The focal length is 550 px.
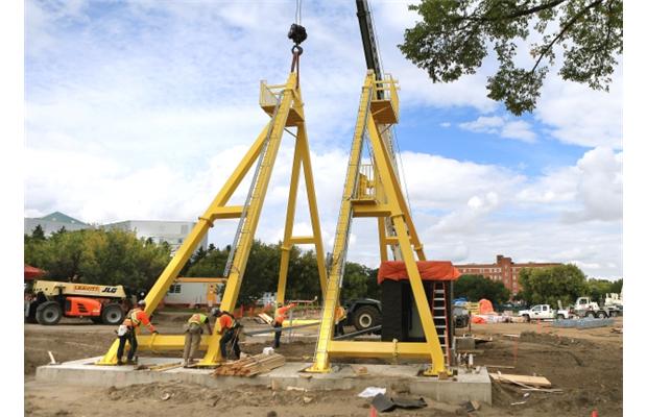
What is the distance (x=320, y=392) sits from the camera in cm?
1046

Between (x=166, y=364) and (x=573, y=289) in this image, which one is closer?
(x=166, y=364)

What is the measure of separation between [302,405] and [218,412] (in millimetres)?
1480

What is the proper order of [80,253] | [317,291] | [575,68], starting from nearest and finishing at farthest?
[575,68]
[80,253]
[317,291]

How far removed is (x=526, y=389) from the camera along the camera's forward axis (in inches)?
442

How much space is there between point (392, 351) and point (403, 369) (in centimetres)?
59

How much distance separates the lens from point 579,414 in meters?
9.41

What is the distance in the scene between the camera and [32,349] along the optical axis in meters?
16.0

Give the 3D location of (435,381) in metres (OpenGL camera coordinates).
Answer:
(2.13, -3.28, -10.42)

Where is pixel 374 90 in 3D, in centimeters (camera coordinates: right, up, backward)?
(145, 339, -1570)

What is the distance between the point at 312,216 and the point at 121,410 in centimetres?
1059

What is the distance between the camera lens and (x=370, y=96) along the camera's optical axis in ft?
50.6

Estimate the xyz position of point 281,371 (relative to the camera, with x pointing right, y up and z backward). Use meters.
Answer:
(-0.88, -3.40, -11.40)

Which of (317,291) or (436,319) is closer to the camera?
(436,319)

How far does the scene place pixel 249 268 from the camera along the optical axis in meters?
45.9

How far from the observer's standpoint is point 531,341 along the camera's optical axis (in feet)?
76.4

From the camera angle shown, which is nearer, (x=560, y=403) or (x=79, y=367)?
(x=560, y=403)

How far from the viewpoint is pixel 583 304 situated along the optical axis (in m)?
51.5

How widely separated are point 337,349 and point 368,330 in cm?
679

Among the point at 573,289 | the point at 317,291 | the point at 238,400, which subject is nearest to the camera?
the point at 238,400

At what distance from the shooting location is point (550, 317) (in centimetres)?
4419

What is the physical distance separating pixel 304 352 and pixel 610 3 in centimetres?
1223

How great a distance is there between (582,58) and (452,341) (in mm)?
7382
